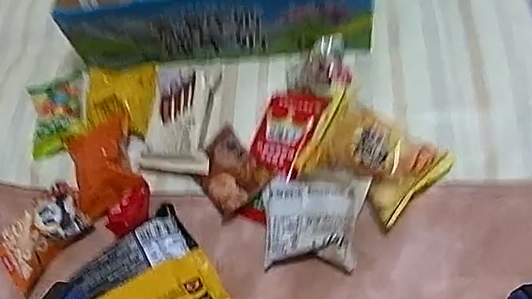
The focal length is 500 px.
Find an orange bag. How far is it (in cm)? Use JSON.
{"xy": [103, 166], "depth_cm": 46.2}
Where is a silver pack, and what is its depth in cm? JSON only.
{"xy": [313, 226], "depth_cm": 41.1}
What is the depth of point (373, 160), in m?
0.440
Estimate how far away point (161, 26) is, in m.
0.488
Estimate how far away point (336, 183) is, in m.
0.433
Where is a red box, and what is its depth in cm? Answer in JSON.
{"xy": [289, 133], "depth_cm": 46.2}
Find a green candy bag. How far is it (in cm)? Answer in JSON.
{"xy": [55, 113], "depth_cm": 50.6}
